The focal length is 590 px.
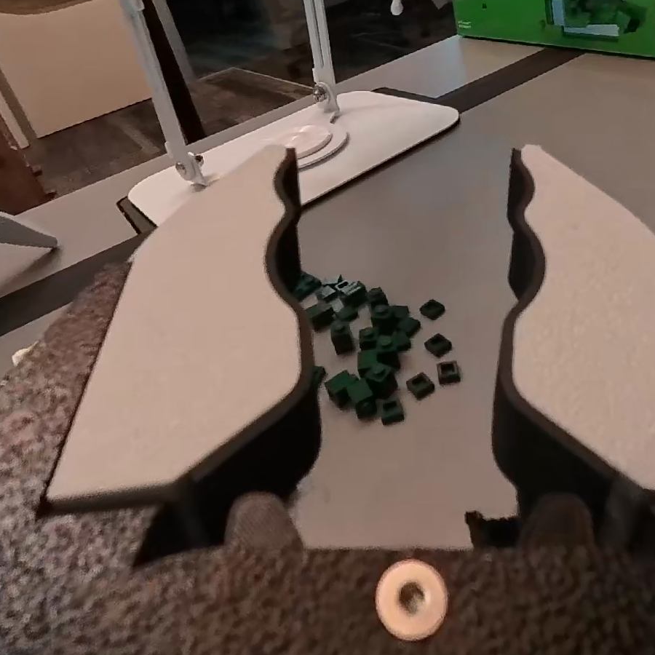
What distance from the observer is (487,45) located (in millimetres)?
539

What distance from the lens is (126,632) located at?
5.7 centimetres

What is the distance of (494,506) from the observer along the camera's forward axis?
18.4 centimetres

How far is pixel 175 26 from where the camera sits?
3457 mm

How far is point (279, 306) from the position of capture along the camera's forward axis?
8.7cm

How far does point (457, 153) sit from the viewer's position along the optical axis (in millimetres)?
370

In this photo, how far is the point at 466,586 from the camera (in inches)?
2.20

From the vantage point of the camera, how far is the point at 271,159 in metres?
0.117
